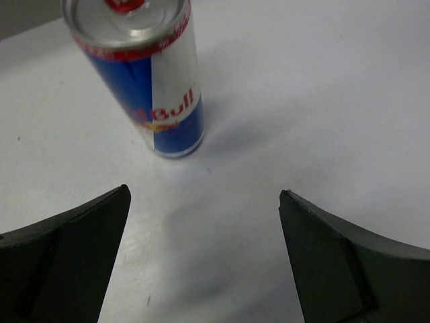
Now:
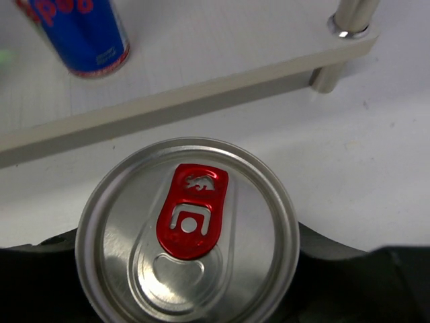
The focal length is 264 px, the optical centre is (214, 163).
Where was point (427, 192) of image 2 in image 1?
[339, 9]
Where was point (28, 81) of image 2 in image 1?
out of view
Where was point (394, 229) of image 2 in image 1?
[318, 35]
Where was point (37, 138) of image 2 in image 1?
out of view
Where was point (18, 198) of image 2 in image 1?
[9, 66]
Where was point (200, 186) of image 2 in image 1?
moved
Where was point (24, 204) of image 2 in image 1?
[17, 69]
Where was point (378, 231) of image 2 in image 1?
[307, 39]
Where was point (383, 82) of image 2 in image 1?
out of view
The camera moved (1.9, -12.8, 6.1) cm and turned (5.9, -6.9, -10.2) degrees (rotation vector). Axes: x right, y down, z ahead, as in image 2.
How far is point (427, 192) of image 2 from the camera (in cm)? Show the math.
In image 1: (339, 9)
Lens distortion: small
Without the rotation = (339, 9) rotated by (-5.9, 6.9, 10.2) degrees = (397, 61)
Shift in y = 61 - 192 = -131 px
Pixels from centre = 61 - 163 = -102 px
Depth = (focal length * move down - pixels from centre * move ahead) / shift = (264 * (-12.8) - (-102) * 6.1) / (-131) = (-3379.2 - (-622.2)) / (-131) = -2757 / (-131) = 21.0 cm
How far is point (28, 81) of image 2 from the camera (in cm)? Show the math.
In image 1: out of view, so can't triangulate
Depth: about 19.2 cm
